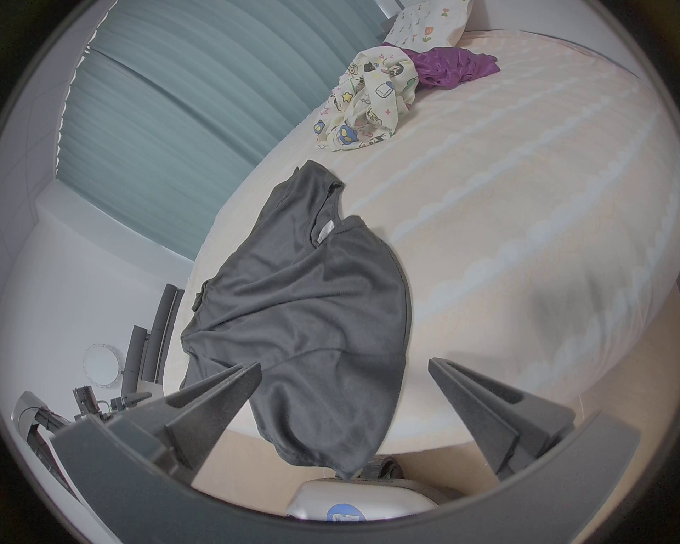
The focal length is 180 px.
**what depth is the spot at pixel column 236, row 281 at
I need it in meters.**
0.364 m

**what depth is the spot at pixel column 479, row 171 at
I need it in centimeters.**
13.7 cm

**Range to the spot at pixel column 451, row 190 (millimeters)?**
151 mm

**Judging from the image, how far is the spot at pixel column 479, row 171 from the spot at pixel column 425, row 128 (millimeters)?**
133 mm

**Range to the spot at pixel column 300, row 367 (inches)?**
6.4 in

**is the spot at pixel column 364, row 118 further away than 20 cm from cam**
Yes

